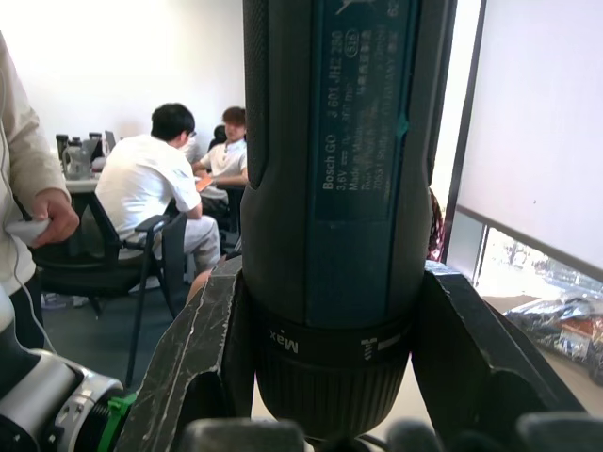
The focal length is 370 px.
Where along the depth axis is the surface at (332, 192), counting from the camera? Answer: about 6.2 centimetres
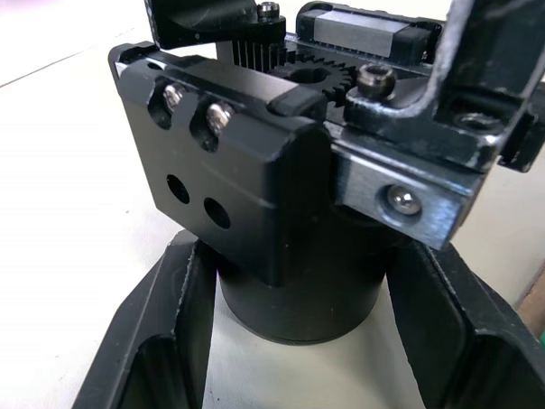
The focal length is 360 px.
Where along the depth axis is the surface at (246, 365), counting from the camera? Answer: about 9.0 centimetres
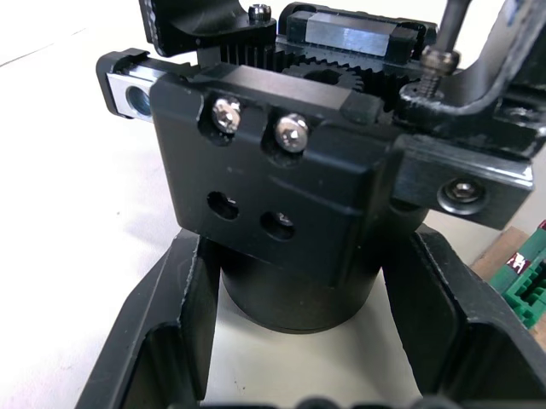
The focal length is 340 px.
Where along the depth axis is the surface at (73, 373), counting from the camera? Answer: about 8.5 centimetres
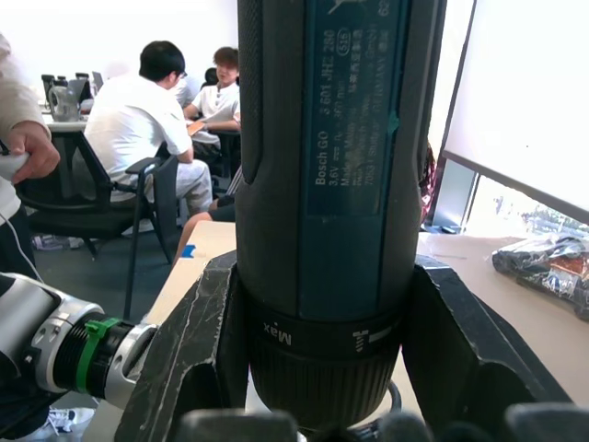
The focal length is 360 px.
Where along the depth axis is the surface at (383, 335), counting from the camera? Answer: about 7.5 centimetres
